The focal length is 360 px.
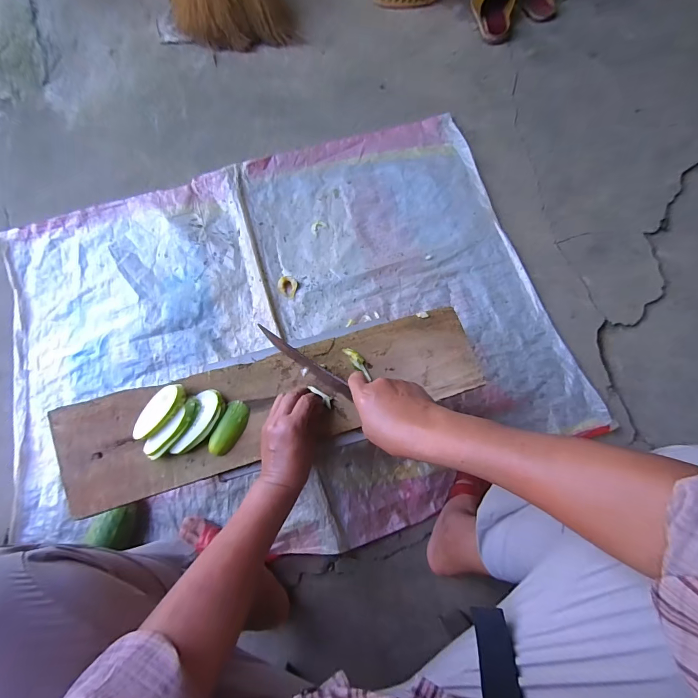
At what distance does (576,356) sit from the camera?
29.88 inches

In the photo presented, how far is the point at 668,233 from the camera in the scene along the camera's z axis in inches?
33.39

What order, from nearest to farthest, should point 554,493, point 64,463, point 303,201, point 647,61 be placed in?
1. point 554,493
2. point 64,463
3. point 303,201
4. point 647,61

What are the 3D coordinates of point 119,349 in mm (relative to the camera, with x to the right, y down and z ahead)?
(-497, 1, 776)

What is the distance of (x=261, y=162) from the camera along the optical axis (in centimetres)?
91.3

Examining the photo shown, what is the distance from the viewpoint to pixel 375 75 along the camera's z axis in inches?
40.68

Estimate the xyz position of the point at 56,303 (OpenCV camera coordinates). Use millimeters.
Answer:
(-669, -104, 818)

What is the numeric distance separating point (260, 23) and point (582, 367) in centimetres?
123.8

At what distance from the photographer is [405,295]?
80.9 cm

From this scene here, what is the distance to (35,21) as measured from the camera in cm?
101.9

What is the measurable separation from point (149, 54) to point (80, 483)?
1.21 metres

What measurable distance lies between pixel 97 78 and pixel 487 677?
1525 millimetres

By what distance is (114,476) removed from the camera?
0.50m

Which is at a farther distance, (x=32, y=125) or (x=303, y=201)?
(x=32, y=125)

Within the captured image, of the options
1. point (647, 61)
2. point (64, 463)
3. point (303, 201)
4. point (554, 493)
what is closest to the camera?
point (554, 493)

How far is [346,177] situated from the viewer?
2.990ft

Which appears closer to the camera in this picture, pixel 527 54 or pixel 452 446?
pixel 452 446

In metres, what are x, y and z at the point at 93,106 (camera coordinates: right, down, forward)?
(-0.720, -0.682, 1.008)

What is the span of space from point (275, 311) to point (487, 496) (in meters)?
0.55

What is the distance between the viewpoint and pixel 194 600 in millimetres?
313

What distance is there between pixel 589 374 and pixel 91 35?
1607mm

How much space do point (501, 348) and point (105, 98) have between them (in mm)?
1255

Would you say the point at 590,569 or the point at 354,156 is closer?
the point at 590,569
